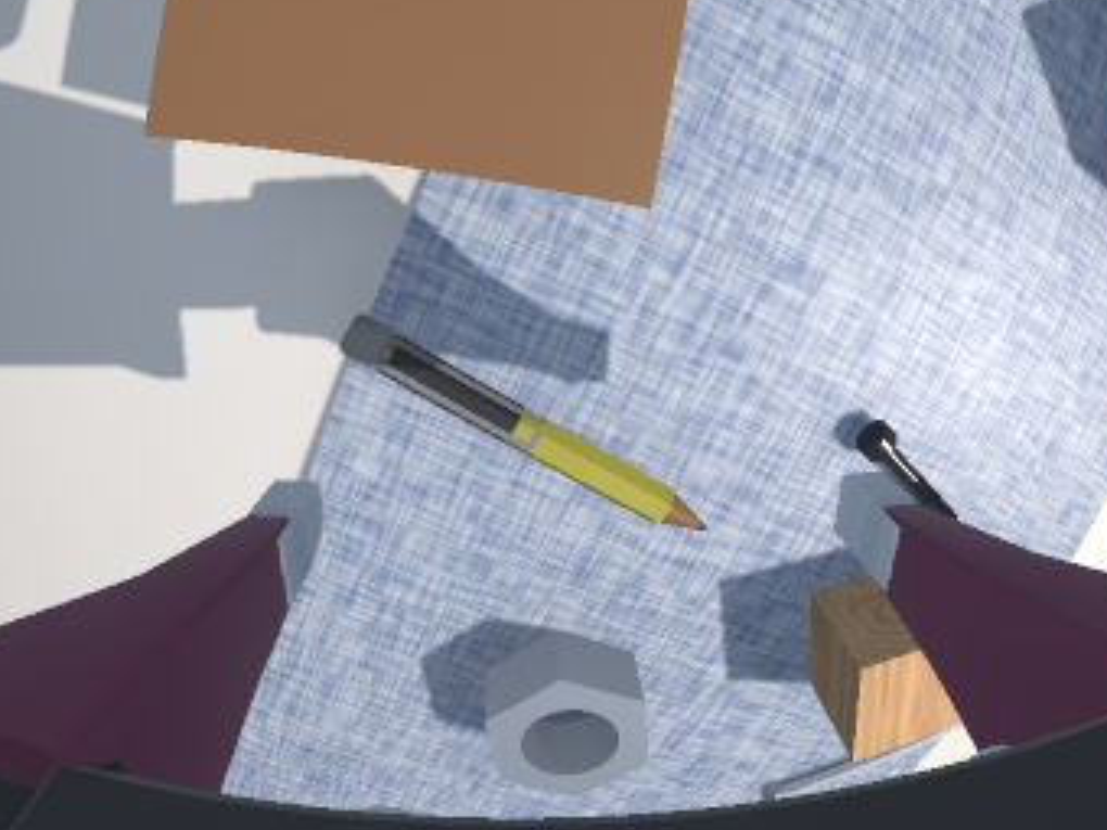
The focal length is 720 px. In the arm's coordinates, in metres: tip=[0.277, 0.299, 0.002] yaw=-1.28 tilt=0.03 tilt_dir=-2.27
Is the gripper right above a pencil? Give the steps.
Pencil: at (512, 424)
Spot straight below the gripper: (565, 411)
Offset right in the picture ≈ -0.012 m
Offset up in the picture ≈ 0.001 m
Picture right, in the arm's axes = (cos(yaw), sin(yaw)) = (cos(-1.28), sin(-1.28)) = (0.287, -0.958)
Picture up, in the arm's axes = (-sin(yaw), cos(yaw)) = (0.958, 0.287)
Move = offset right × picture right + offset up × picture up = -0.012 × (0.287, -0.958) + 0.001 × (0.958, 0.287) = (-0.002, 0.012) m
Goal = tip + move = (0.277, 0.299) + (-0.002, 0.012) = (0.275, 0.311) m
Length of the move = √((-0.002)² + 0.012²) = 0.012 m
Lined up (within 0.02 m)? 0.012 < 0.02, so yes
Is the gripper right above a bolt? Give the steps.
Bolt: at (880, 447)
Spot straight below the gripper: (565, 411)
Offset right in the picture ≈ 0.073 m
Offset up in the picture ≈ -0.007 m
Picture right, in the arm's axes = (cos(yaw), sin(yaw)) = (cos(-1.28), sin(-1.28)) = (0.287, -0.958)
Picture up, in the arm's axes = (-sin(yaw), cos(yaw)) = (0.958, 0.287)
Move = offset right × picture right + offset up × picture up = 0.073 × (0.287, -0.958) + (-0.007) × (0.958, 0.287) = (0.014, -0.072) m
Goal = tip + move = (0.277, 0.299) + (0.014, -0.072) = (0.291, 0.227) m
Length of the move = √(0.014² + (-0.072)²) = 0.073 m
Lined up (within 0.02 m)? 0.073 ≥ 0.02, so no
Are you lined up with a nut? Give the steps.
Nut: at (577, 743)
Spot straight below the gripper: (565, 411)
Offset right in the picture ≈ 0.005 m
Offset up in the picture ≈ -0.092 m
Picture right, in the arm's axes = (cos(yaw), sin(yaw)) = (cos(-1.28), sin(-1.28)) = (0.287, -0.958)
Picture up, in the arm's axes = (-sin(yaw), cos(yaw)) = (0.958, 0.287)
Move = offset right × picture right + offset up × picture up = 0.005 × (0.287, -0.958) + (-0.092) × (0.958, 0.287) = (-0.087, -0.031) m
Goal = tip + move = (0.277, 0.299) + (-0.087, -0.031) = (0.190, 0.268) m
Length of the move = √((-0.087)² + (-0.031)²) = 0.092 m
Lined up (within 0.02 m)? 0.092 ≥ 0.02, so no
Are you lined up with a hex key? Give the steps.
Hex key: at (844, 769)
Spot straight below the gripper: (565, 411)
Offset right in the picture ≈ 0.092 m
Offset up in the picture ≈ -0.124 m
Picture right, in the arm's axes = (cos(yaw), sin(yaw)) = (cos(-1.28), sin(-1.28)) = (0.287, -0.958)
Picture up, in the arm's axes = (-sin(yaw), cos(yaw)) = (0.958, 0.287)
Move = offset right × picture right + offset up × picture up = 0.092 × (0.287, -0.958) + (-0.124) × (0.958, 0.287) = (-0.092, -0.124) m
Goal = tip + move = (0.277, 0.299) + (-0.092, -0.124) = (0.185, 0.175) m
Length of the move = √((-0.092)² + (-0.124)²) = 0.154 m
Lined up (within 0.02 m)? 0.154 ≥ 0.02, so no
